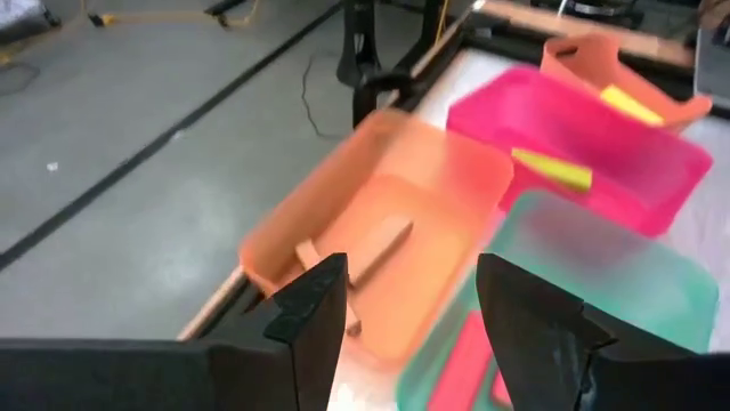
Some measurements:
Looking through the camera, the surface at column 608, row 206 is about 34.2 cm away.
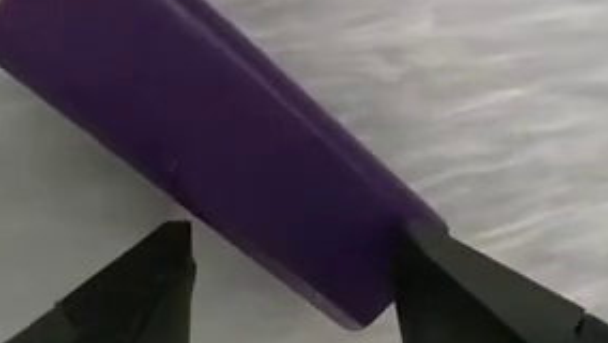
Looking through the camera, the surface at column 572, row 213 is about 14.0 cm away.
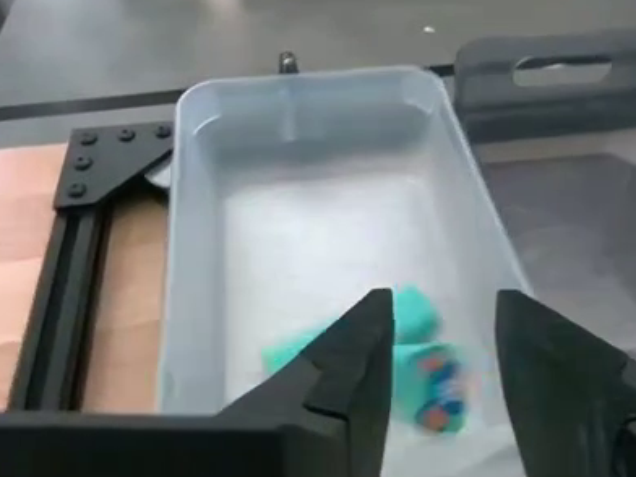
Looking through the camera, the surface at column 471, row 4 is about 210.6 cm away.
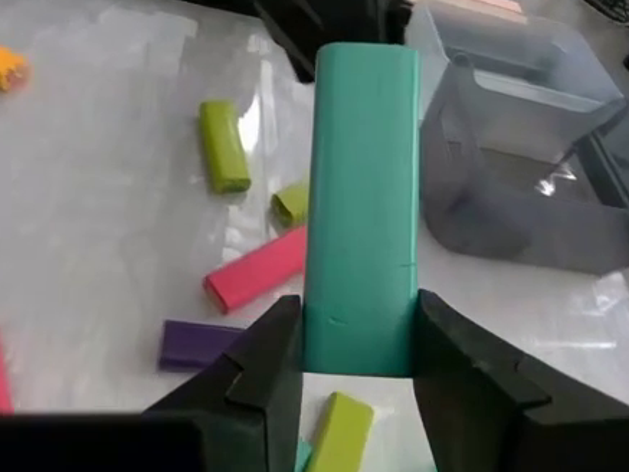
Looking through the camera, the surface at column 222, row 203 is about 31.8 cm away.
